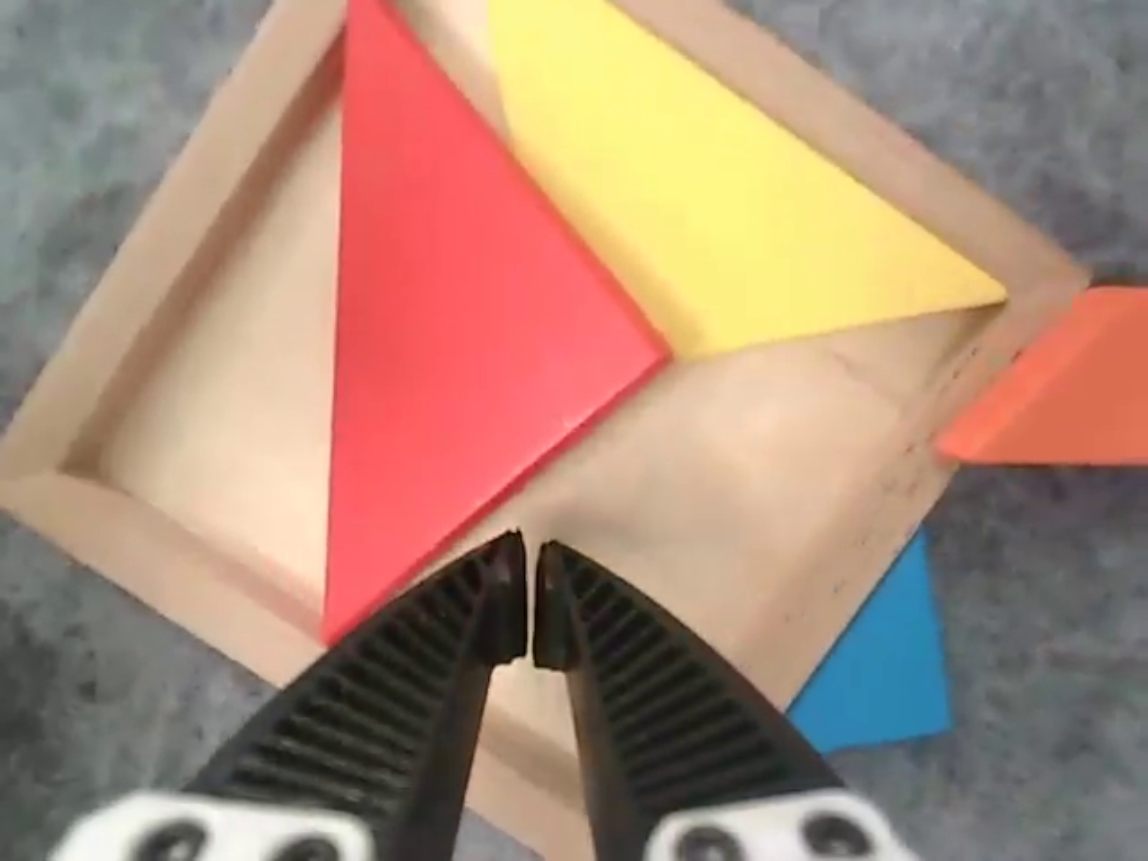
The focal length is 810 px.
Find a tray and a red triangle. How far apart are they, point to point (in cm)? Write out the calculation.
Tray: pixel (167, 252), depth ≈ 12.4 cm
Red triangle: pixel (451, 343), depth ≈ 12.3 cm
Difference in the image plane ≈ 4.5 cm
Depth difference = 12.4 − 12.3 = 0.1 cm
Straight-line distance = √(difference in the image plane² + depth difference²) = √(4.5² + 0.1²) = 4.5 cm
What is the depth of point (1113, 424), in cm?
11.4
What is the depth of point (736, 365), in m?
0.126
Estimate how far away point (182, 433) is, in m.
0.130
